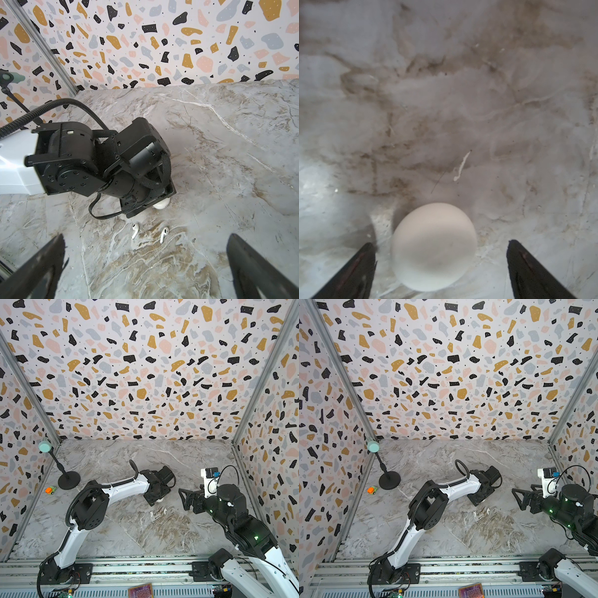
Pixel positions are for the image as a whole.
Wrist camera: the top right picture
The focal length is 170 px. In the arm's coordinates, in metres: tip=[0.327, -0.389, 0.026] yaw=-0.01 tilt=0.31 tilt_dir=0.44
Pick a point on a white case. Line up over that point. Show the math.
White case: pixel (433, 261)
Where the gripper would land: (438, 255)
Offset right in the picture ≈ -0.004 m
Offset up in the picture ≈ 0.004 m
Picture right, in the arm's axes = (cos(yaw), sin(yaw)) = (cos(-0.01), sin(-0.01)) = (1.000, -0.010)
Picture up, in the arm's axes = (-sin(yaw), cos(yaw)) = (0.010, 1.000)
Move = offset right × picture right + offset up × picture up = -0.004 × (1.000, -0.010) + 0.004 × (0.010, 1.000) = (-0.004, 0.004) m
Target = tip + move = (0.327, -0.389) + (-0.004, 0.004) = (0.323, -0.385) m
Length of the move = √((-0.004)² + 0.004²) = 0.006 m
Already lined up (within 0.02 m)? 0.006 < 0.02, so yes
